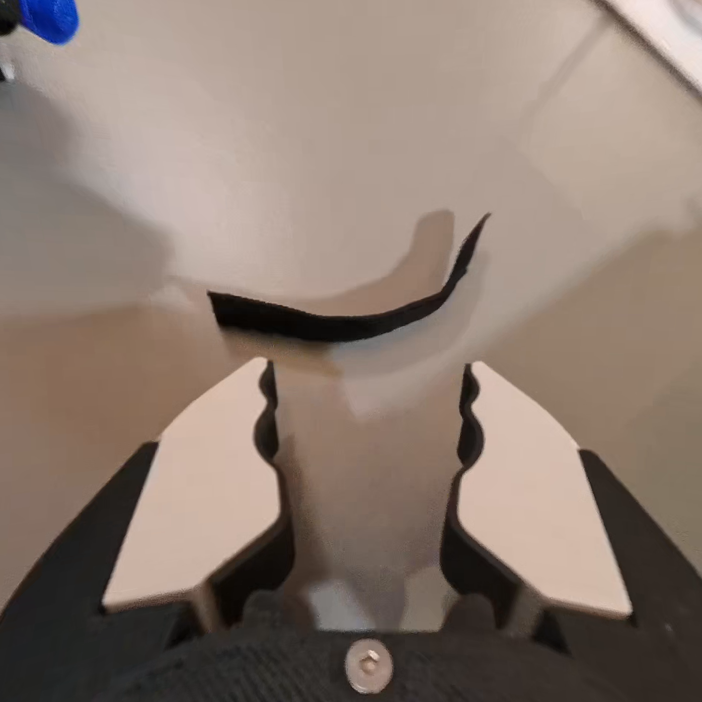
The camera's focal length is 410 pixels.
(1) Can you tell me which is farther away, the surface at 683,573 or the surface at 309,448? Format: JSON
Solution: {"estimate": "surface at 309,448"}
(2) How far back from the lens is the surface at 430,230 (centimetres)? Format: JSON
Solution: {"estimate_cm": 21.0}
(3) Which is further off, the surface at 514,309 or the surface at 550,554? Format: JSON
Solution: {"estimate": "surface at 514,309"}
